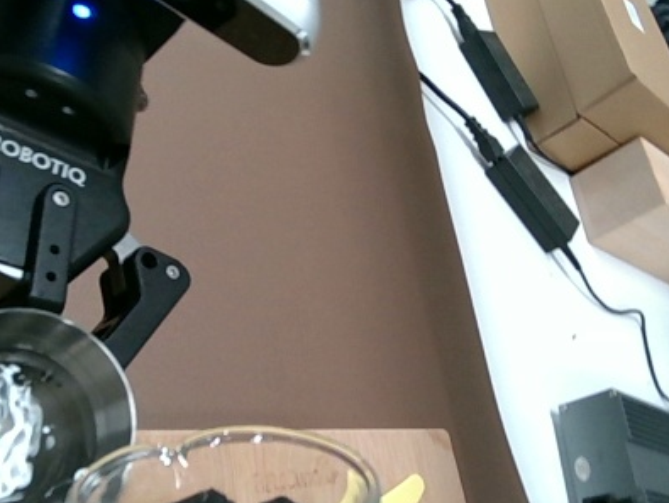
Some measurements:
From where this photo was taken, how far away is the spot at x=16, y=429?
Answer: ~16.6 cm.
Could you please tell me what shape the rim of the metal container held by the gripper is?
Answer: Round, like a circle.
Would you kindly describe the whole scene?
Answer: A black robotic gripper holds a metal container on the left, above a brown surface, with a clear rimmed vessel and a wooden board near the bottom. On the right, a white surface holds power adapters with cables, cardboard boxes and a dark grey box-like device.
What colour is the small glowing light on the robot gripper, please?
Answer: The small glowing light is blue.
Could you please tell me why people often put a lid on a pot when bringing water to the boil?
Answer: A lid traps heat and steam, so the water boils faster and less energy is wasted.
